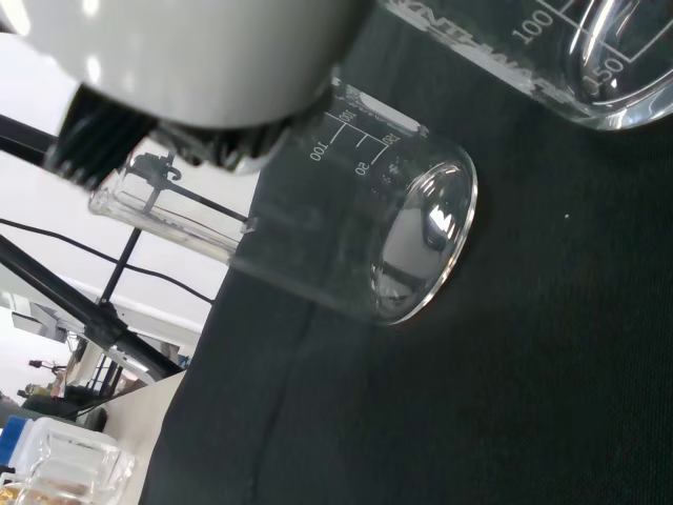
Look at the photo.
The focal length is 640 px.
Query: Along the viewing direction, how far away is the spot at pixel [301, 358]?
A: 80.1 cm
B: 46.5 cm
C: 27.0 cm
Result: C: 27.0 cm
Query: Estimate the camera's range to the spot at pixel [501, 450].
A: 24.8 cm
B: 13.6 cm
Result: B: 13.6 cm
Query: Could you estimate how far the spot at pixel [176, 448] is from the camera?
A: 78.5 cm
B: 41.0 cm
Result: B: 41.0 cm
Query: depth from camera for the spot at pixel [355, 329]
A: 111.7 cm
B: 39.0 cm
C: 66.0 cm
D: 23.1 cm
Result: D: 23.1 cm
Query: Compute the depth of the spot at pixel [472, 33] in camera coordinates.
A: 48.3 cm
B: 12.3 cm
C: 24.4 cm
Result: B: 12.3 cm
Query: dist the spot at pixel [472, 33] to the spot at pixel [355, 329]?
A: 27.1 cm
B: 12.9 cm
Result: B: 12.9 cm
Query: Of the spot at pixel [143, 375] and the spot at pixel [268, 388], is the latter farther from the camera?
A: Yes
B: No
Result: B: No
Query: Work out how far the spot at pixel [301, 358] is from the spot at pixel [501, 450].
A: 9.2 cm
B: 14.3 cm
Result: B: 14.3 cm
